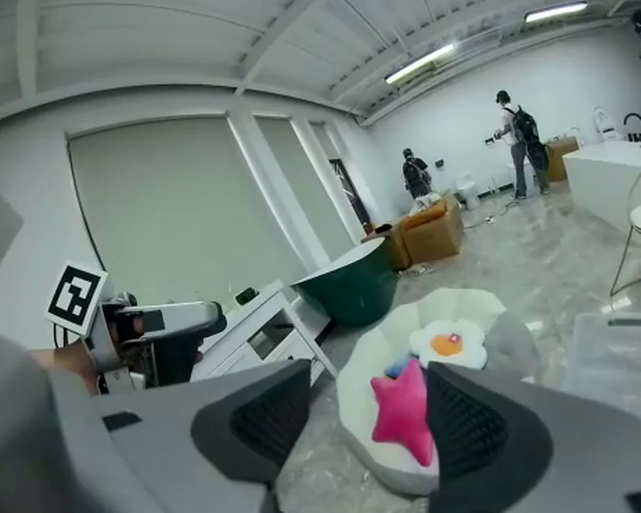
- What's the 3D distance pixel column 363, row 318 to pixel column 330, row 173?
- about 79.2 in
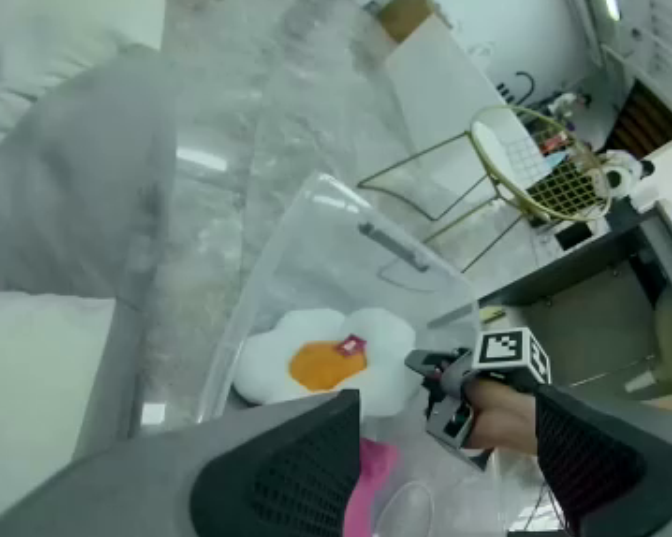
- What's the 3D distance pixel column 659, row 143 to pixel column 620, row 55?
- about 62.9 in
